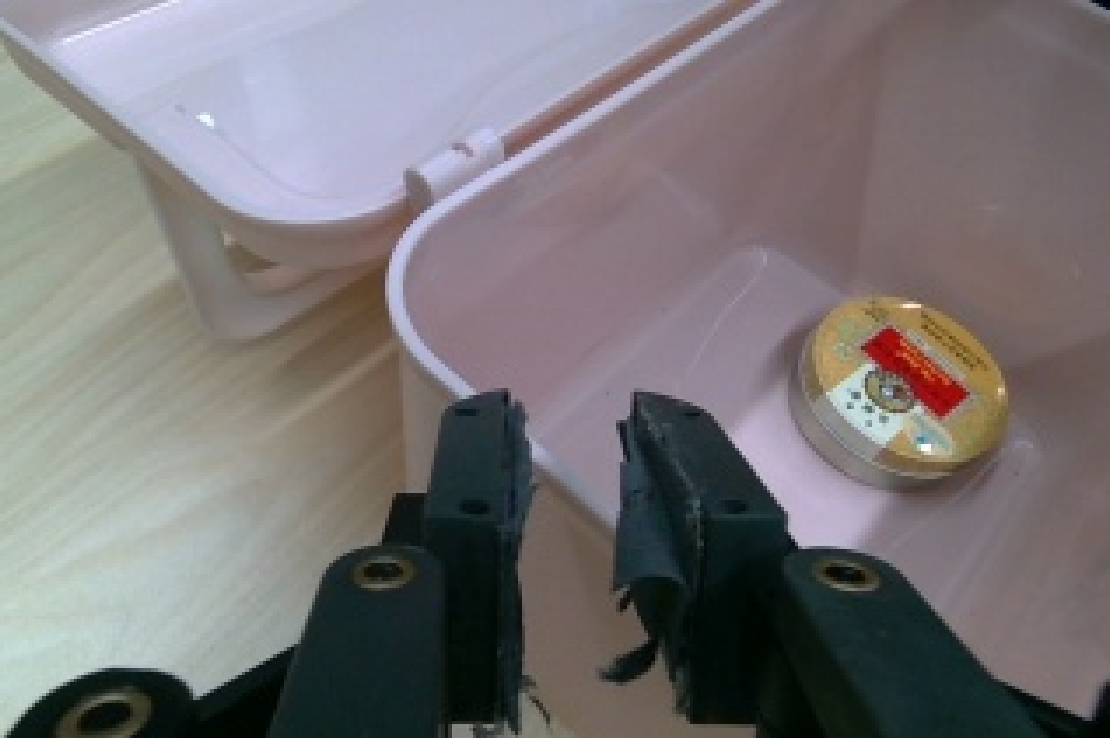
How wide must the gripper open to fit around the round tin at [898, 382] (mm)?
68
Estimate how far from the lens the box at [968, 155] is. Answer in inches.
9.7
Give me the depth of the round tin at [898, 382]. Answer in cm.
26.2
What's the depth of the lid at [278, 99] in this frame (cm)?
20.0
